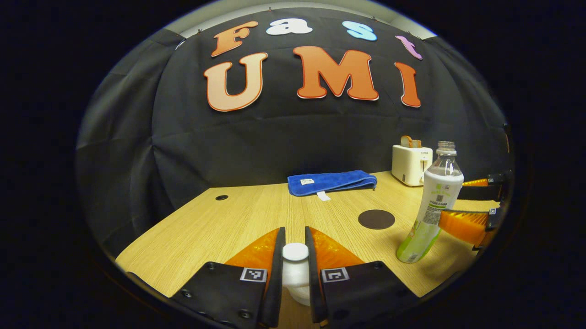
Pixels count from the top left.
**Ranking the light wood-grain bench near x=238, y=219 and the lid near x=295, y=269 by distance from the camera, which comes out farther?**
The light wood-grain bench, it's more distant.

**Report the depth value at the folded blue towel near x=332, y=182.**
56.0 centimetres, roughly.

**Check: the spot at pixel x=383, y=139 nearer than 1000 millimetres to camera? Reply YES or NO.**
YES

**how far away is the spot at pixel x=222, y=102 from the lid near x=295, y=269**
That's roughly 68.3 centimetres.

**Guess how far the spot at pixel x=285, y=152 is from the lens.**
61.8 centimetres, roughly.

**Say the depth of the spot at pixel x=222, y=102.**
I'd estimate 53.0 centimetres.

